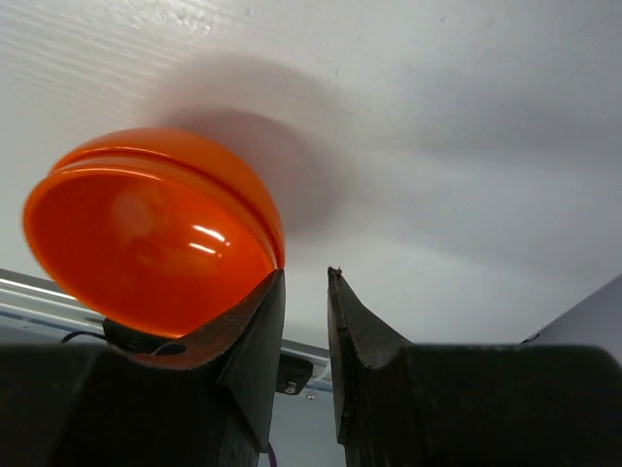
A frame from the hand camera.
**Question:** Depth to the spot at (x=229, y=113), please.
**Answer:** 7.5 in.

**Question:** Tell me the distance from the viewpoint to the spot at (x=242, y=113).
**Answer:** 7.5 in.

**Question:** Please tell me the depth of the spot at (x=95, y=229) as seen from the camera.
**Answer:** 7.3 in.

